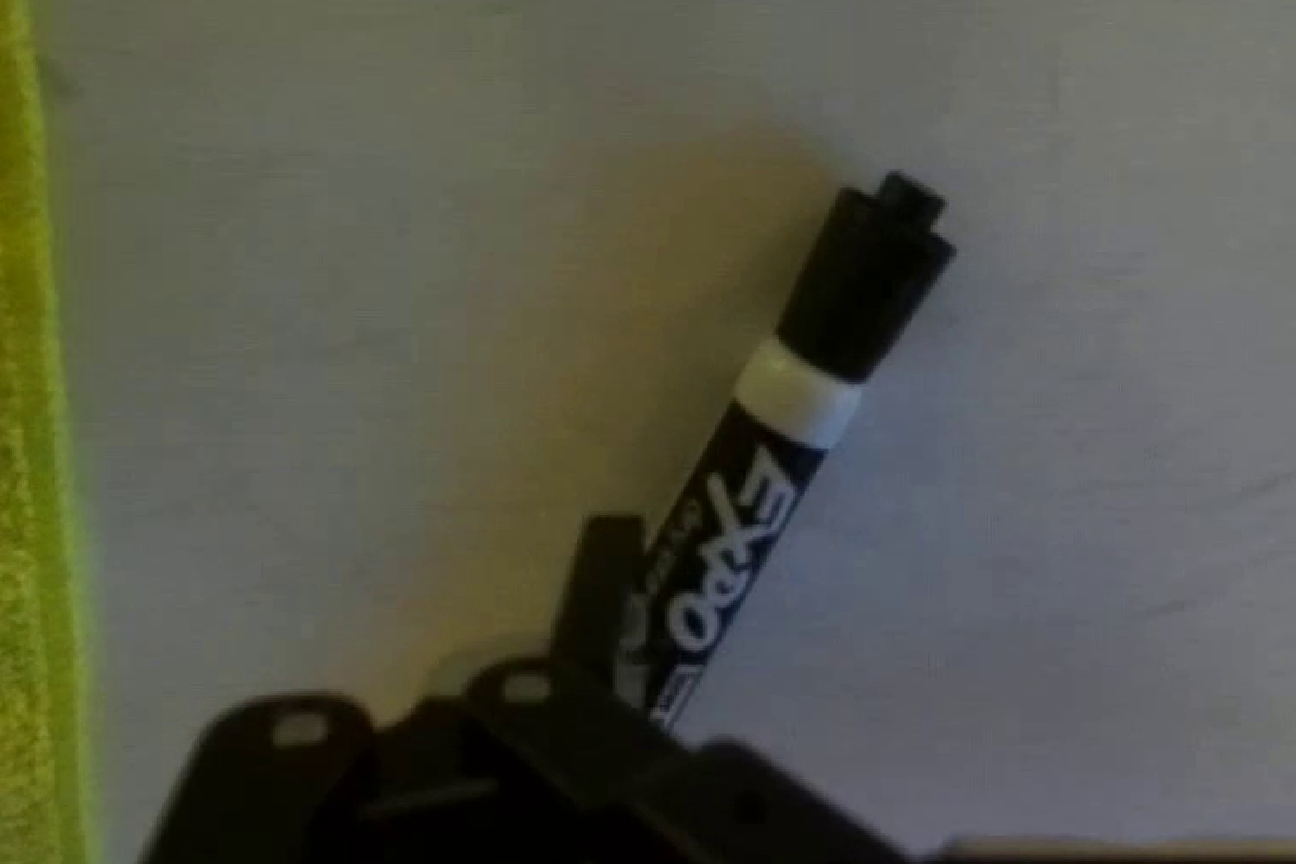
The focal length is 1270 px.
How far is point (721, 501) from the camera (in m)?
0.189
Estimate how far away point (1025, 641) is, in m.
0.215
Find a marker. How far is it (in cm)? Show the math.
Location: (876, 258)
Endpoints: (723, 414), (817, 470)
Size in the image = √((817 - 723)² + (470 - 414)²) = 109 px
Physical size ≈ 1.6 cm
Depth = focal length × physical size / size in the image = 1270 × 1.6 / 109 = 18.6 cm
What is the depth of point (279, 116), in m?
0.177
